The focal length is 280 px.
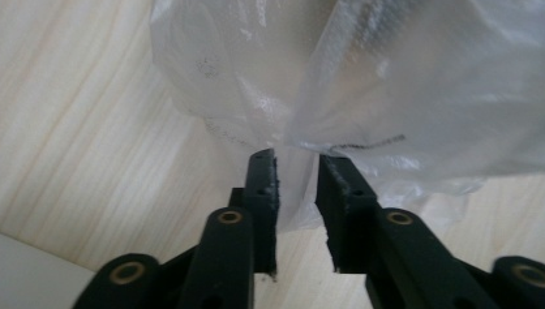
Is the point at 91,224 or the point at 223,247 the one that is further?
the point at 91,224

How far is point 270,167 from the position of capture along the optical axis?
9.4 centimetres

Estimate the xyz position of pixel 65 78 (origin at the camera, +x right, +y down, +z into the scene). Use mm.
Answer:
(-137, -50, 186)

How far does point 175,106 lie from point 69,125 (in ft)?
0.229

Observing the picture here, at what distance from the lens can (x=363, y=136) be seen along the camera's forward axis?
0.121 m

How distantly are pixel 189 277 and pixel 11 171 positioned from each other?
200 mm

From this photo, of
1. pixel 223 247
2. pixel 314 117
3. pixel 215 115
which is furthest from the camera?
pixel 215 115

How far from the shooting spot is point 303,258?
0.185m

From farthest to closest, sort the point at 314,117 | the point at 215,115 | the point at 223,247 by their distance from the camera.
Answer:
the point at 215,115, the point at 314,117, the point at 223,247

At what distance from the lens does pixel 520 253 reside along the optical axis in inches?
7.55

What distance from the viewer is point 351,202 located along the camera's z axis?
7.6 centimetres

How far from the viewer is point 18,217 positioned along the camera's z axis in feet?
0.588

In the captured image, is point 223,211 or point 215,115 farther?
point 215,115

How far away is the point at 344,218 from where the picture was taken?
7.7 cm

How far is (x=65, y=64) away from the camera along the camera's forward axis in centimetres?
18.6

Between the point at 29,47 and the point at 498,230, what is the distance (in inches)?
13.33

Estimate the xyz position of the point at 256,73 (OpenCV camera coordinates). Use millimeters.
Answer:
(-9, -45, 157)

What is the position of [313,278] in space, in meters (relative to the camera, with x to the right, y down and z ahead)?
(0.027, 0.081, 0.185)

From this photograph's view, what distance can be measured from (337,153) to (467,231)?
0.140 metres

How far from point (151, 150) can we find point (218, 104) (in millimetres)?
55

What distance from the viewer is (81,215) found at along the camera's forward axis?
181mm
